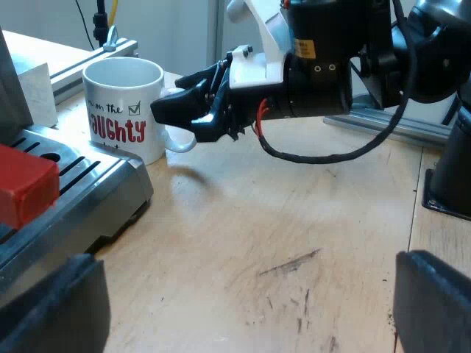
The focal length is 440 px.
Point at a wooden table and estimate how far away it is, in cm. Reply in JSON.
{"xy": [294, 220], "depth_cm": 44.0}
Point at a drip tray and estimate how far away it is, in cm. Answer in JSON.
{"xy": [81, 184], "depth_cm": 36.3}
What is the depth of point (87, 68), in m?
0.460
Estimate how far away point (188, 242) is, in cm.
40.3
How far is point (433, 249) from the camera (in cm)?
42.5
